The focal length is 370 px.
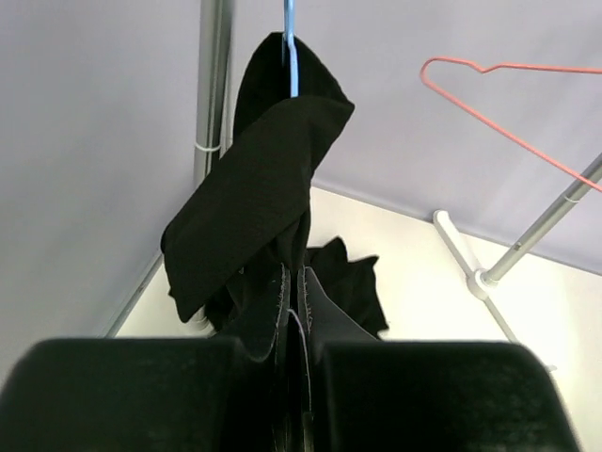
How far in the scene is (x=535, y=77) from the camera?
1.881 ft

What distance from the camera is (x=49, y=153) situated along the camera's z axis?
36.1 centimetres

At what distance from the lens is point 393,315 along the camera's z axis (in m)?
0.636

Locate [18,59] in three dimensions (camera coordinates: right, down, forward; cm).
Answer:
(-23.3, -13.9, 29.8)

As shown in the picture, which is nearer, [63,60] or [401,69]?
[63,60]

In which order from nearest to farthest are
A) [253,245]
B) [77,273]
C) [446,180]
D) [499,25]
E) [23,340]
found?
[253,245]
[23,340]
[77,273]
[499,25]
[446,180]

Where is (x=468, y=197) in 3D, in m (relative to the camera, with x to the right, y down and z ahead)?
(0.349, -0.068, 0.765)

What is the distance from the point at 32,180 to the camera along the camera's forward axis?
1.151 feet

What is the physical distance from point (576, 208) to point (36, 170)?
0.881 m

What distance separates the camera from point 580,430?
561 mm

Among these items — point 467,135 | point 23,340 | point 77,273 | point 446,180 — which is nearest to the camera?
point 23,340

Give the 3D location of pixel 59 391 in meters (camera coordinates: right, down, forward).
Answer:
(-0.021, 0.014, 0.032)

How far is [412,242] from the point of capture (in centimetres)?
76.0

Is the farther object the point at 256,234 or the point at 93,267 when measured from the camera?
the point at 93,267

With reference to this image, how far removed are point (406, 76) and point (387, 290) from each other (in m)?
0.376

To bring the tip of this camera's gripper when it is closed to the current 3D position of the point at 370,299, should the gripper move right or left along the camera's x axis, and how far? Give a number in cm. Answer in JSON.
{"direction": "right", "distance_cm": 12.0}

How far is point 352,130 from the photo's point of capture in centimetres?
72.4

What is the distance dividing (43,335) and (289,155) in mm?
451

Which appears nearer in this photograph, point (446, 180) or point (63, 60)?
point (63, 60)

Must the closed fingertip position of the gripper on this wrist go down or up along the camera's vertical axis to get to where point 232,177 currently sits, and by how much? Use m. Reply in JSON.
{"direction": "up", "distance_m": 0.042}

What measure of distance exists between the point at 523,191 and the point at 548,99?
0.193 m

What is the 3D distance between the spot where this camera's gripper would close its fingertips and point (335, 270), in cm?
51.0

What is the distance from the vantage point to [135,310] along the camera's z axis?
1.846 feet

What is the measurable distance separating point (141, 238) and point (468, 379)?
25.25 inches

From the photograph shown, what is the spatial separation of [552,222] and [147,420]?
648 mm

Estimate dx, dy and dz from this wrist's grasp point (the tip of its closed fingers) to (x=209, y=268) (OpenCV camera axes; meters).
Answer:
(-0.039, -0.002, 0.014)

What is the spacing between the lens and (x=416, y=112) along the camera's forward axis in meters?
0.664
